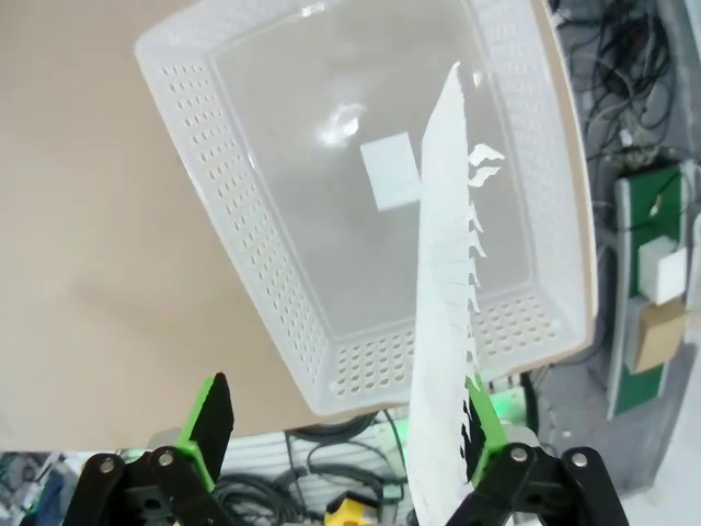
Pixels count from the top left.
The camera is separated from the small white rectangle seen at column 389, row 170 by 11.0 inches.
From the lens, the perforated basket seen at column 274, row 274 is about 10.9 inches away.
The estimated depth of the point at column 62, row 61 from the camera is 9.5 inches.
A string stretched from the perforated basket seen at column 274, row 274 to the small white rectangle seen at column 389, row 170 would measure 4.4 inches.
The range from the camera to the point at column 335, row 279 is 12.8 inches.
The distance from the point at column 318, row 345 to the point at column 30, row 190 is 12.8 inches.
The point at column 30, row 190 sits 11.6 inches from the camera.
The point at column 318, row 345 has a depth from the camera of 12.7 inches.
